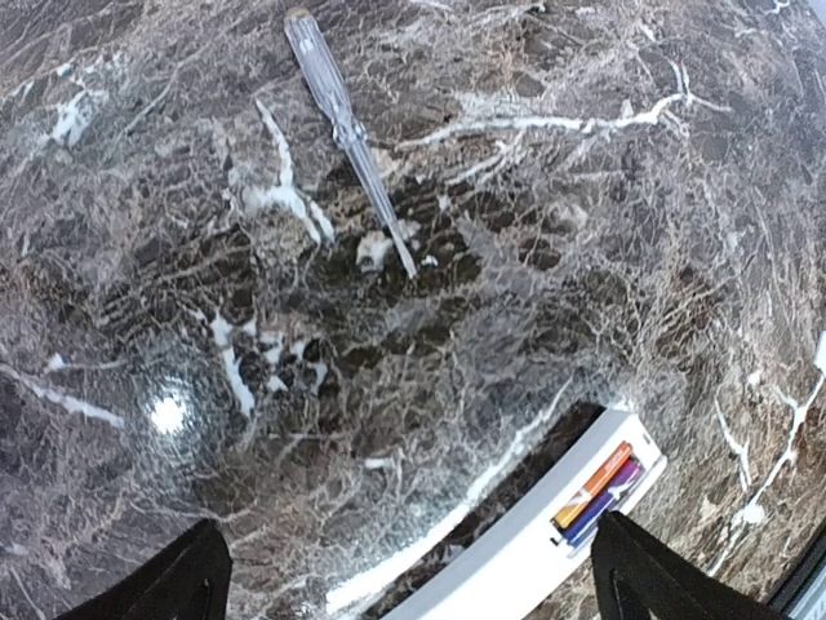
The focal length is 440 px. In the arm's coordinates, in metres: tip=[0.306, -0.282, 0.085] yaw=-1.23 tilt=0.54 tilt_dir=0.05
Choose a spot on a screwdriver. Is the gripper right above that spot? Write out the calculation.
Screwdriver: pixel (307, 44)
Where the gripper would land: (379, 470)
Gap right in the image ≈ -0.031 m
Gap up in the image ≈ 0.175 m
Image right, in the arm's axes = (cos(yaw), sin(yaw)) = (cos(-1.23), sin(-1.23)) = (0.334, -0.942)
Image up, in the arm's axes = (-sin(yaw), cos(yaw)) = (0.942, 0.334)
Move = gap right * image right + gap up * image up = -0.031 * (0.334, -0.942) + 0.175 * (0.942, 0.334) = (0.154, 0.088) m
New position = tip + move = (0.306, -0.282) + (0.154, 0.088) = (0.460, -0.194) m
Length of the move = sqrt(0.154^2 + 0.088^2) = 0.177 m
Lined up (within 0.02 m)? 0.177 >= 0.02, so no
